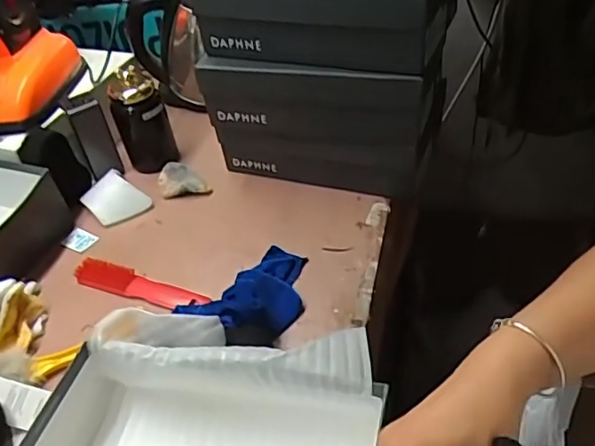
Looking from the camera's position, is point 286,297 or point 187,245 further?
point 187,245

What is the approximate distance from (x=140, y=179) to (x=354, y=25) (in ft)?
1.363

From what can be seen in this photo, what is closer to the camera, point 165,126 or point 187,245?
point 187,245

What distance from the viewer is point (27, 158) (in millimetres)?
767

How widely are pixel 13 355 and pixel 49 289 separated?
111mm

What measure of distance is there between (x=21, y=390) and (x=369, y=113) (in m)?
0.503

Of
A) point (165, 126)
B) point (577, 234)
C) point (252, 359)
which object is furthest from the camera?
point (577, 234)

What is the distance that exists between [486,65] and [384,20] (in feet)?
1.194

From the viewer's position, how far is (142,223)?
0.804 meters

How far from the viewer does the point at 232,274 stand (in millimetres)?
755

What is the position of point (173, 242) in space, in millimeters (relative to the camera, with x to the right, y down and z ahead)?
(-170, 27, 778)

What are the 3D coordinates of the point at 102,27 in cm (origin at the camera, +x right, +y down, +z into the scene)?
(-36.4, -36.4, 105.9)

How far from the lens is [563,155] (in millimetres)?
1001

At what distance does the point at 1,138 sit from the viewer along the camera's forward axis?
79.9cm

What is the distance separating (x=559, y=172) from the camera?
40.50 inches

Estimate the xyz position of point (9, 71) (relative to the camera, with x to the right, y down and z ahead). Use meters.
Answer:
(-0.409, -0.215, 0.804)

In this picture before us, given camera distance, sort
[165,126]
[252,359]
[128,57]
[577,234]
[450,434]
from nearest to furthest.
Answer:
1. [450,434]
2. [252,359]
3. [165,126]
4. [128,57]
5. [577,234]

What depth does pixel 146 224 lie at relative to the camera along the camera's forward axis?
2.635ft

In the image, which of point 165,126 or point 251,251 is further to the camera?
point 165,126

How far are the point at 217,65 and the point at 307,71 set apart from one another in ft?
0.400

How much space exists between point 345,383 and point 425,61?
389 millimetres

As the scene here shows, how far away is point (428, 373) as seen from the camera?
1.298m

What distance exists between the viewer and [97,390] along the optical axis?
0.587 m
